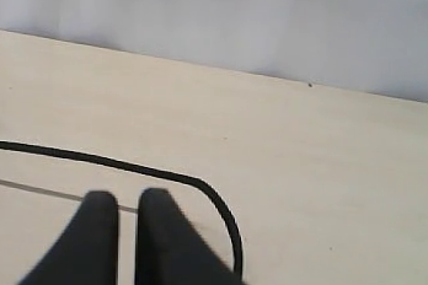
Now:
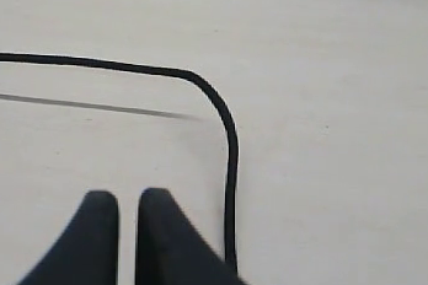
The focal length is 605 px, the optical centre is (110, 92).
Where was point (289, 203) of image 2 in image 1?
out of view
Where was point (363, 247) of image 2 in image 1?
out of view
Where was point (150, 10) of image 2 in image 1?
[163, 111]
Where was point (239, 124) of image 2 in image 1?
[244, 236]
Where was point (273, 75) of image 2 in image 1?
[280, 189]
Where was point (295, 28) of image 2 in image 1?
[303, 144]
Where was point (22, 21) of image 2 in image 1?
[39, 111]
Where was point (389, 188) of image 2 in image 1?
out of view
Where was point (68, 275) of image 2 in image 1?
on the gripper
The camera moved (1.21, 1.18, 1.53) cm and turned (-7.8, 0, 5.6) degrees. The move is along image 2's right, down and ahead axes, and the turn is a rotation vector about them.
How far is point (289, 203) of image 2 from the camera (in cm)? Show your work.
In image 1: out of view, so can't triangulate
Depth by eye ≈ 38.7 cm
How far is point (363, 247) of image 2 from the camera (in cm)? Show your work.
In image 1: out of view, so can't triangulate
Depth by eye ≈ 36.0 cm
